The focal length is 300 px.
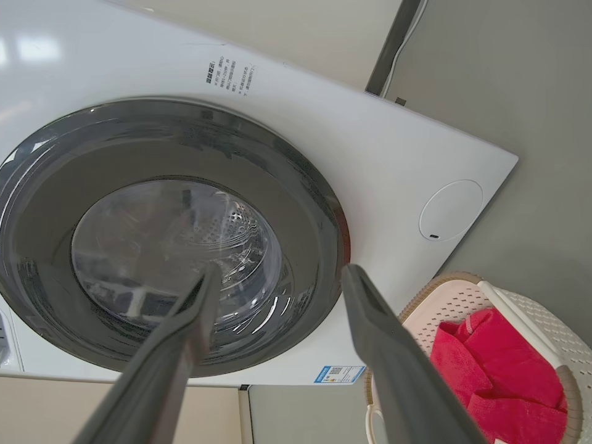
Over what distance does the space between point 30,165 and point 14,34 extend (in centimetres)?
14.6

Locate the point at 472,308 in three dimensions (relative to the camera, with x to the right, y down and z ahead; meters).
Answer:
(0.253, 0.124, 0.438)

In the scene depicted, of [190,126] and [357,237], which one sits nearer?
[190,126]

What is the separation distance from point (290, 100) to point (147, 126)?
168mm

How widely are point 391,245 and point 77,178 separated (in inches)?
17.77

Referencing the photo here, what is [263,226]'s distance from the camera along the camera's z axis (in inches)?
17.88

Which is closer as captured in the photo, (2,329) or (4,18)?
(4,18)

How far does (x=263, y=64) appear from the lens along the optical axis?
0.361 m

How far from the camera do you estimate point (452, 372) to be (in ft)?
1.458

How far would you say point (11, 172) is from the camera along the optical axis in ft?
1.068

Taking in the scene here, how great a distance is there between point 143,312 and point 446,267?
0.579m

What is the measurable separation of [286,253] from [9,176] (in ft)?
1.148

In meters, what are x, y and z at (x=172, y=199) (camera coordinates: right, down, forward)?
(-0.178, -0.032, 0.434)

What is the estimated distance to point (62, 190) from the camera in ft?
1.135

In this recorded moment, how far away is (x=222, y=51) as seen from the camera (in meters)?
0.350

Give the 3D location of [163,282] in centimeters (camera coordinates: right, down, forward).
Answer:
(-22.6, 10.4, 49.9)

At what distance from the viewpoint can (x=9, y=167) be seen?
1.063 feet

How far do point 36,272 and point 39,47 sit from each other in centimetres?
29.0

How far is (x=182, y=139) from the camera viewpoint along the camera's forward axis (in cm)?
33.7

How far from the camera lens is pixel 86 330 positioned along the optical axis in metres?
0.463
